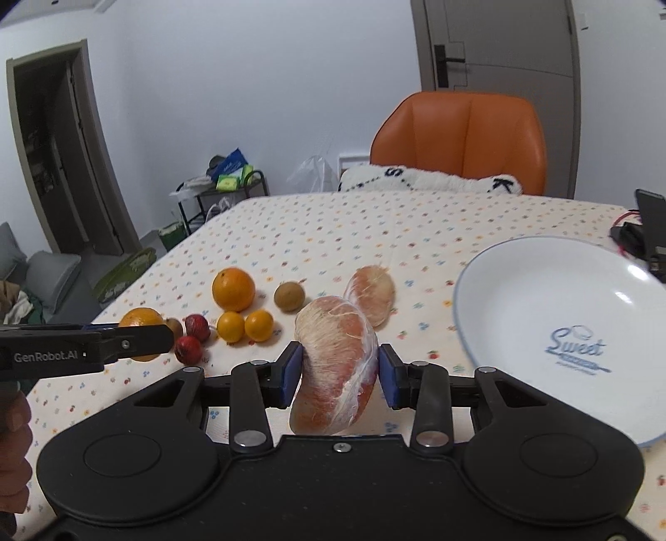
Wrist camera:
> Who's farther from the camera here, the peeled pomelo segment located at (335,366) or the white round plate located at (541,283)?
The white round plate.
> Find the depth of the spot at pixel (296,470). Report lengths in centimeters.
4.8 cm.
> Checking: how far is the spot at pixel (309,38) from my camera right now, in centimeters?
131.4 cm.
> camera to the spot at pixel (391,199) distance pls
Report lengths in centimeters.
45.8 cm.
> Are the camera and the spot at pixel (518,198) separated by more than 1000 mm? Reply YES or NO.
NO.
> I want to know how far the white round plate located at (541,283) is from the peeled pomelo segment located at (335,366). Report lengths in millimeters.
203 mm.
